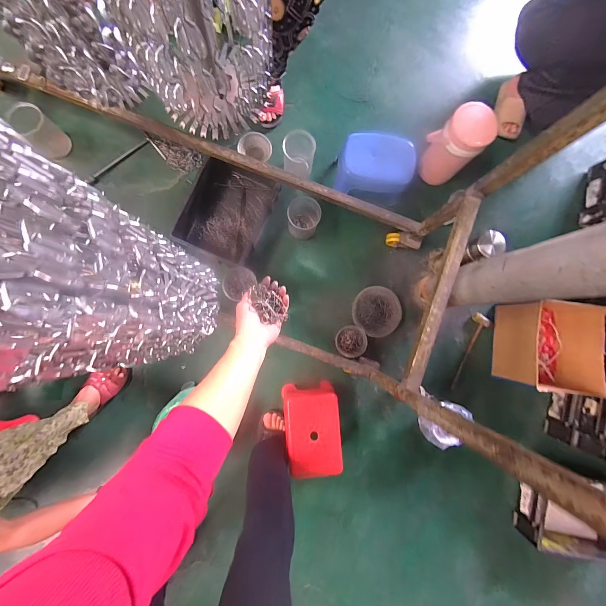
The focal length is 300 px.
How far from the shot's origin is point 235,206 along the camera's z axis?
1.038 m

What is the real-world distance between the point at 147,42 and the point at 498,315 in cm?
117.3

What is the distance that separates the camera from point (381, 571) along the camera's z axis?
101.4 centimetres

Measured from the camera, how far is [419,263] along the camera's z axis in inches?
43.41

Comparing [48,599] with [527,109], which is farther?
[527,109]

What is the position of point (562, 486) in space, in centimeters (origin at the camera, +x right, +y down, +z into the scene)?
(22.9, 16.2, 26.0)

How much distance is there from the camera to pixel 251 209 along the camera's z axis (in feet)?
3.428

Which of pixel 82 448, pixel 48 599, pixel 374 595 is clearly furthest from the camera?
pixel 374 595

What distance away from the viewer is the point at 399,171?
3.135 feet

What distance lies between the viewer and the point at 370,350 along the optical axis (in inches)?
41.24

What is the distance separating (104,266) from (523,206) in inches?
52.46

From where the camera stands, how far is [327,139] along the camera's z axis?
108.5 cm

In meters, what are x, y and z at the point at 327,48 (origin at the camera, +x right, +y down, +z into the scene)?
(0.091, -0.941, 1.094)

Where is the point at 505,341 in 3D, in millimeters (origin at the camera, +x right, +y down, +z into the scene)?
(691, 131, 1009)

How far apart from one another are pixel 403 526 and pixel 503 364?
0.659m

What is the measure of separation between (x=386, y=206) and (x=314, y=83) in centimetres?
52.6

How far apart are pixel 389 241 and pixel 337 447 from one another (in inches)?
27.25

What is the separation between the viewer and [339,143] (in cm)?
109.2

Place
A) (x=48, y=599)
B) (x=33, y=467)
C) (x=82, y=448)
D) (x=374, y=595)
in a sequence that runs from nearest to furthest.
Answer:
1. (x=48, y=599)
2. (x=33, y=467)
3. (x=82, y=448)
4. (x=374, y=595)

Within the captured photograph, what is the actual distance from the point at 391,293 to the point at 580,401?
2.270 ft

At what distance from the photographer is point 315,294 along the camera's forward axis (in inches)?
41.62

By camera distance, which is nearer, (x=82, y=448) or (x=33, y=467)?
(x=33, y=467)

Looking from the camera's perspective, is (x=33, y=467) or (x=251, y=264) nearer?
(x=33, y=467)
